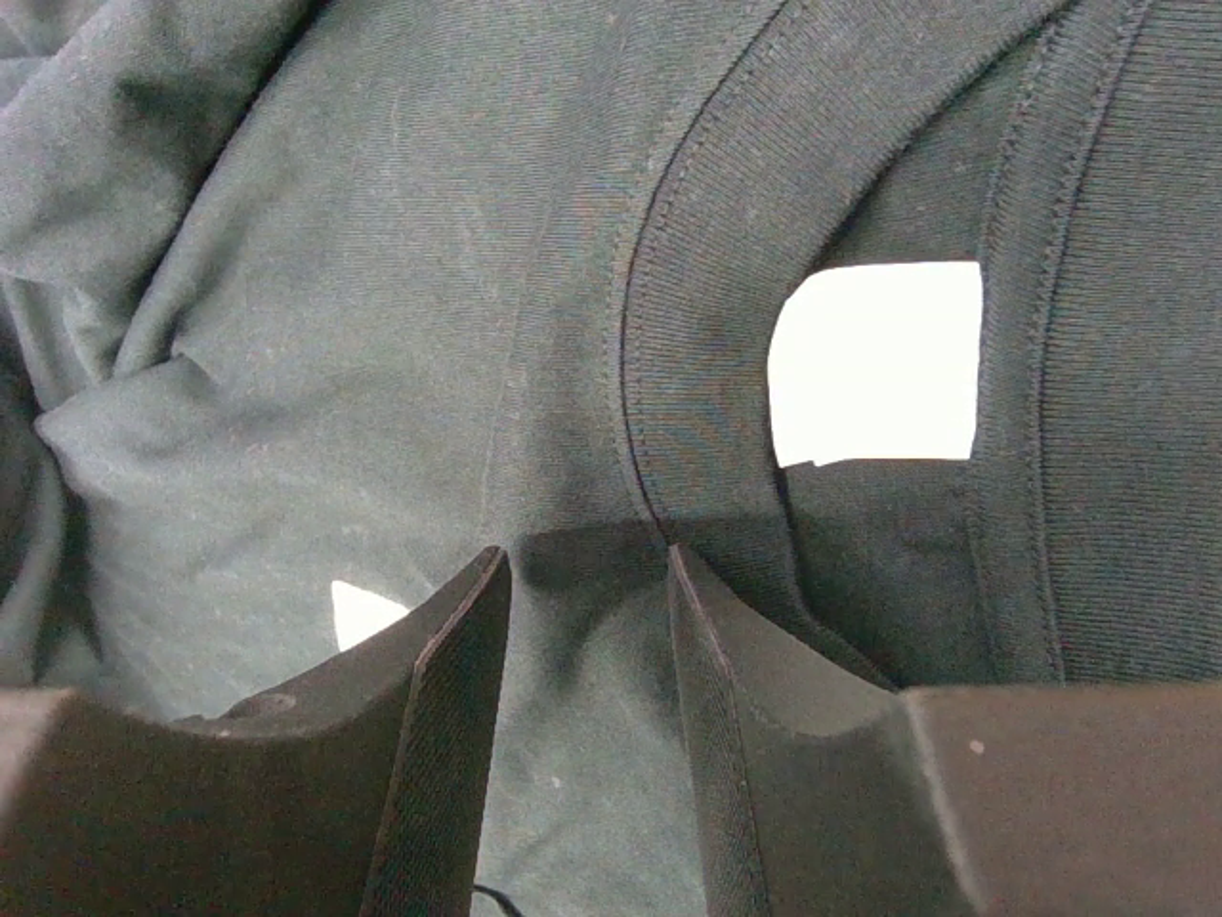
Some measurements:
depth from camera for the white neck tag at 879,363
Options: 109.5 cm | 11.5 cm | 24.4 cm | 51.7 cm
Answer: 11.5 cm
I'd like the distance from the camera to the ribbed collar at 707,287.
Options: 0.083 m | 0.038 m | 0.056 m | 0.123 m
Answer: 0.123 m
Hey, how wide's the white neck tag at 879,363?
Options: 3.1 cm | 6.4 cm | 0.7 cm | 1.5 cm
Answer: 3.1 cm
